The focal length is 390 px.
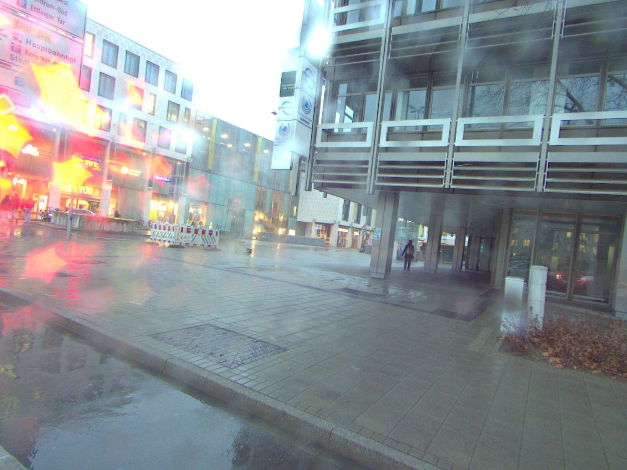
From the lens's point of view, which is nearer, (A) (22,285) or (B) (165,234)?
(A) (22,285)

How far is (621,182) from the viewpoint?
9236 millimetres

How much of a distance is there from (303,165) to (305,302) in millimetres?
9396

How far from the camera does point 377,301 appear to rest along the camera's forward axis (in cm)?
916

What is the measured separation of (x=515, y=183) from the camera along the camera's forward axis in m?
11.5

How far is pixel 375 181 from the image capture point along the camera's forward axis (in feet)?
41.7

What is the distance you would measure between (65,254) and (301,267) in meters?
7.84

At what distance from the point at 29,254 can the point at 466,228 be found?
24537mm

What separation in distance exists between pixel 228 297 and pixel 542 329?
5.61 m

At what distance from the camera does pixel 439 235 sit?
66.6 ft

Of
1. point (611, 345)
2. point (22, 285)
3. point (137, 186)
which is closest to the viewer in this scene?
point (611, 345)

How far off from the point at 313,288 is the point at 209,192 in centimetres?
1206

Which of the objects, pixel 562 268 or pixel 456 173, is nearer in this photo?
pixel 456 173

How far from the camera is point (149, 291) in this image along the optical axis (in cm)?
757

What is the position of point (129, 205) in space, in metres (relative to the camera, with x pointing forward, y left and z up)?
(51.98, 23.95, 3.65)

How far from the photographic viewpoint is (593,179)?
31.7 feet

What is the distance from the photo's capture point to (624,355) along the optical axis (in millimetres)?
5378

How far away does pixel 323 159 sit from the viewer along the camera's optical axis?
13853 millimetres

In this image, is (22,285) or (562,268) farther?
(562,268)

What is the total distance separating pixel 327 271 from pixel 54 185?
39130mm

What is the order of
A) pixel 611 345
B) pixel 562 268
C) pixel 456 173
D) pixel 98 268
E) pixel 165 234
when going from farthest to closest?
pixel 165 234, pixel 562 268, pixel 456 173, pixel 98 268, pixel 611 345

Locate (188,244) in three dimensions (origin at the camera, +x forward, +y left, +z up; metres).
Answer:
(19.89, 6.25, -0.50)

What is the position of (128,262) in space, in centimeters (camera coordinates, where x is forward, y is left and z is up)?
(1161, 540, -77)
